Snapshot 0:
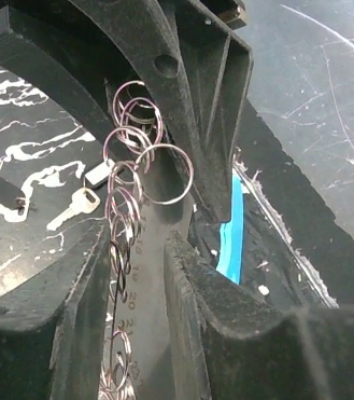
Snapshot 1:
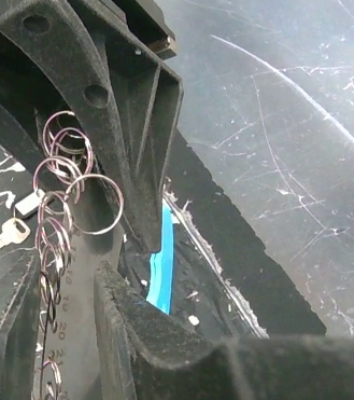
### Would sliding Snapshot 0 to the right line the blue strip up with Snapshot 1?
no

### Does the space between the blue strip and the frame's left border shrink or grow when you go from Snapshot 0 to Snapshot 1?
shrink

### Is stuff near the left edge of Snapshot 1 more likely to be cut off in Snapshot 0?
no

